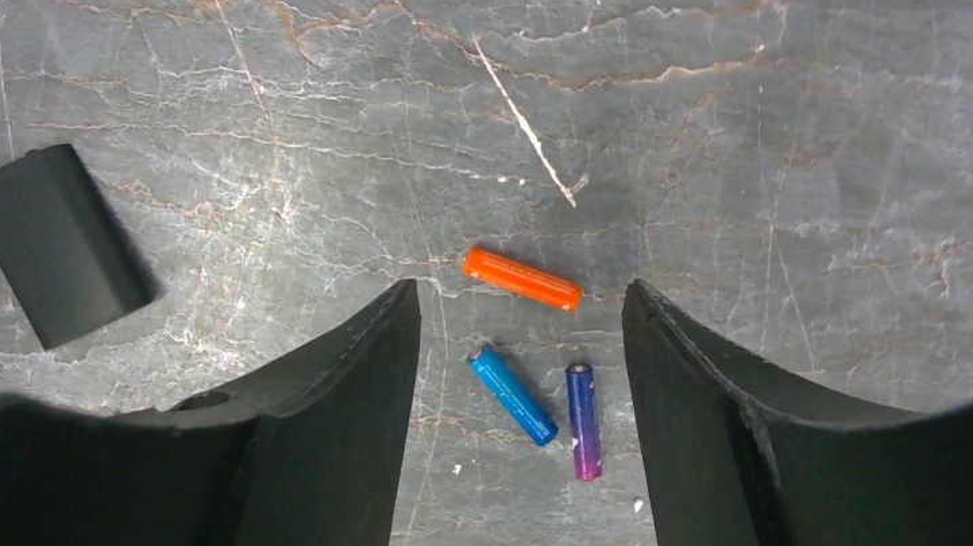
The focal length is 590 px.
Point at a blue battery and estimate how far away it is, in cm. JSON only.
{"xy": [485, 360], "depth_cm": 20.9}
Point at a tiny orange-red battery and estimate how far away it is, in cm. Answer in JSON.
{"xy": [489, 268], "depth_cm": 20.3}
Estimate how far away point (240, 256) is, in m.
0.207
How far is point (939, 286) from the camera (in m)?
0.224
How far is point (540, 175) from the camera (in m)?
0.209
